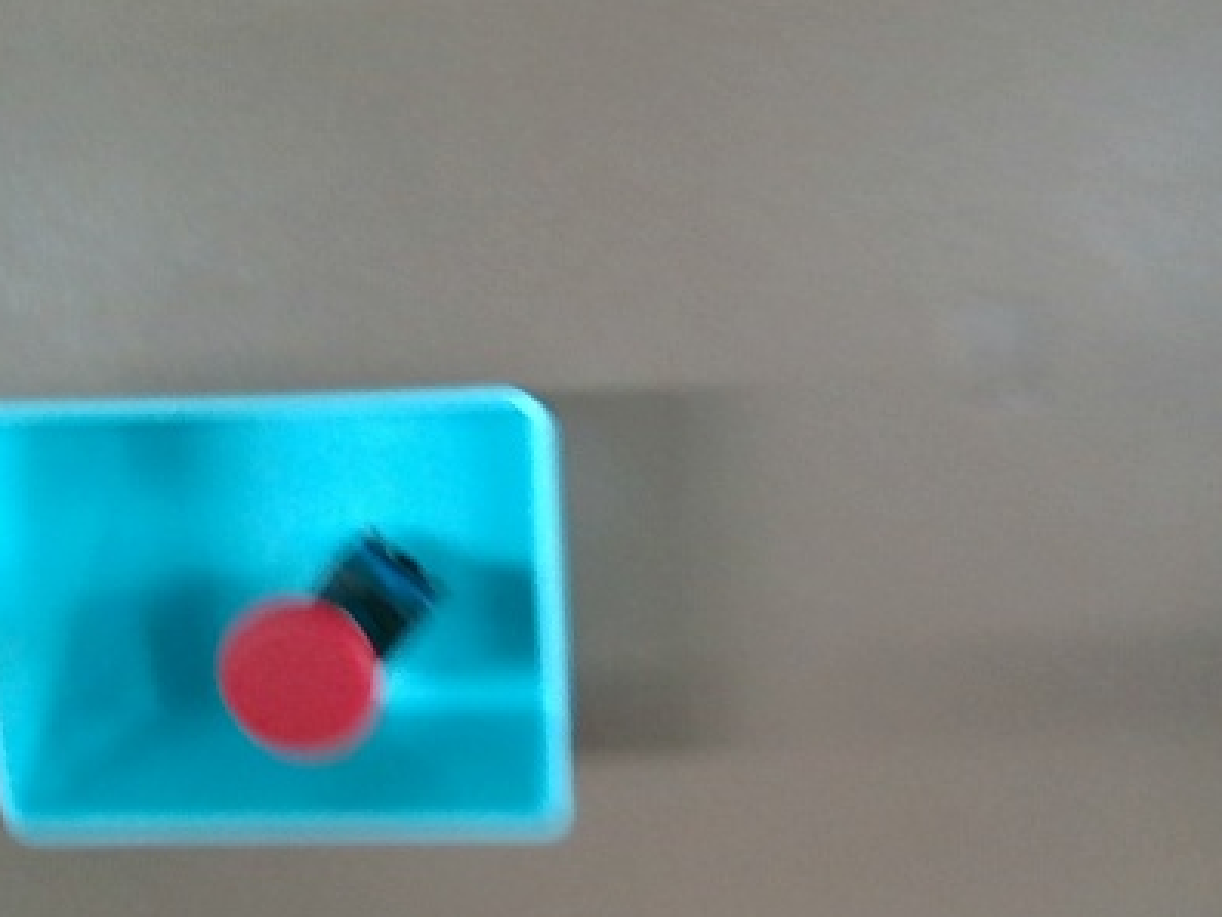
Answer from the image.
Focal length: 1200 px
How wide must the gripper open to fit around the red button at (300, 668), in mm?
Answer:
37 millimeters
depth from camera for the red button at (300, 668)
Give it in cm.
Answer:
27.7 centimeters
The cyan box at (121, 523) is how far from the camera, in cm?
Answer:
34.2 centimeters
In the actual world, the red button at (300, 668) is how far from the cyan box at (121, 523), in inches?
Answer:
4.0 inches
